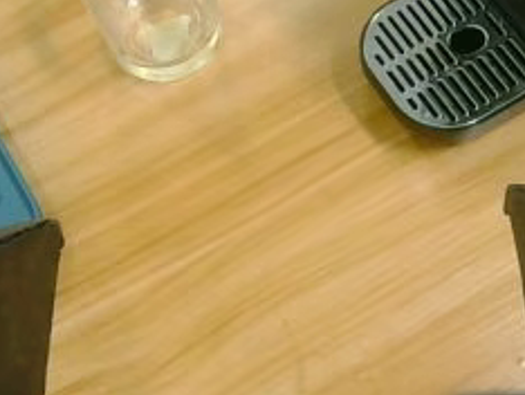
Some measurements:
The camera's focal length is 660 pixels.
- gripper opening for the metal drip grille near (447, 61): 7.2 cm.
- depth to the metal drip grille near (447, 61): 34.0 cm.
